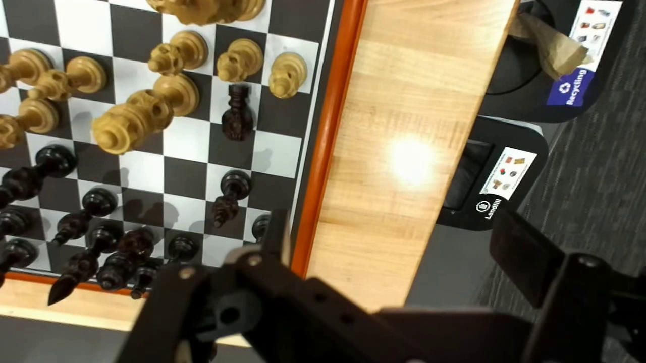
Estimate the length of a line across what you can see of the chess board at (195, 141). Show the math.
True span ≈ 25.5 cm
Edges: (25, 141), (316, 141)
Span in pixels = 316 - 25 = 291 px
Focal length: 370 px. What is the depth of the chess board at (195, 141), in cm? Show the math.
Depth = focal length × true span / span in pixels = 370 × 25.5 / 291 = 32.4 cm
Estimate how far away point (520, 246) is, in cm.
13.8
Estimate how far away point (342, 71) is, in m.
0.30
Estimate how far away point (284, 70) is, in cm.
24.7
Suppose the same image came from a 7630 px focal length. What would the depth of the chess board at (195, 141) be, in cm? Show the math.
Depth = focal length × true span / span in pixels = 7630 × 25.5 / 291 = 668.6 cm
